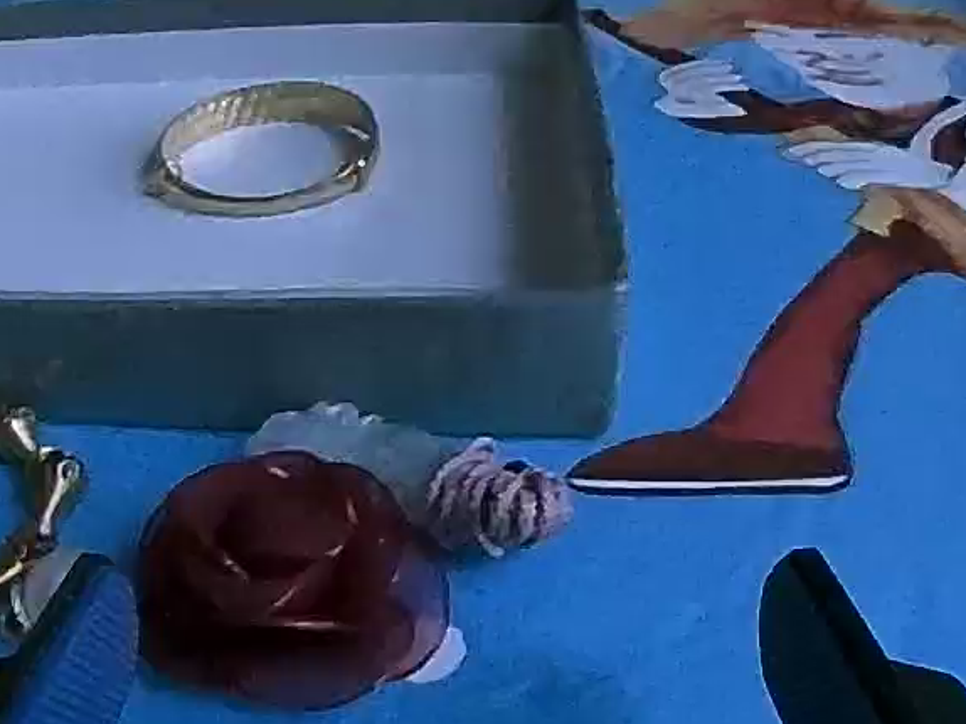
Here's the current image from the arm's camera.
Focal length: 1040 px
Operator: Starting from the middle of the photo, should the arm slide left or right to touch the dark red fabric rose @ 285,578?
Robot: Left.
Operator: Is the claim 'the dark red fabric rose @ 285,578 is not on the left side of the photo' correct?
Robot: No.
